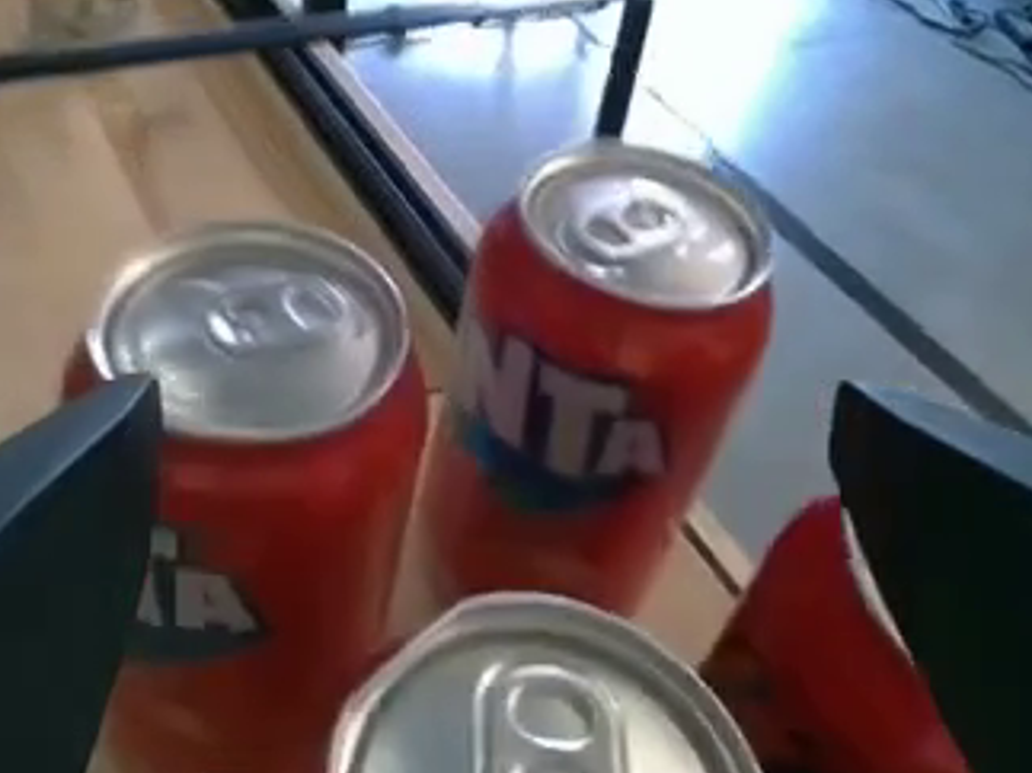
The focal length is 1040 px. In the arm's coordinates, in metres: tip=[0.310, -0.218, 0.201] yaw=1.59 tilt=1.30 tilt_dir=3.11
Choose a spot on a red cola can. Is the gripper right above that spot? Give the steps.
Red cola can: pixel (813, 675)
Spot straight below the gripper: (456, 641)
Gap right in the image ~ 0.057 m
Gap up in the image ~ 0.010 m (as if seen from straight overhead; perspective puts the point's pixel below the landing spot)
Image right, in the arm's axes = (cos(yaw), sin(yaw)) = (cos(1.59), sin(1.59)) = (-0.019, 1.000)
Image up, in the arm's axes = (-sin(yaw), cos(yaw)) = (-1.000, -0.019)
Move = gap right * image right + gap up * image up = 0.057 * (-0.019, 1.000) + 0.010 * (-1.000, -0.019) = (-0.011, 0.057) m
New position = tip + move = (0.310, -0.218) + (-0.011, 0.057) = (0.299, -0.161) m
Distance to move = sqrt((-0.011)**2 + 0.057**2) = 0.058 m
Lined up (within 0.02 m)? 0.058 >= 0.02, so no
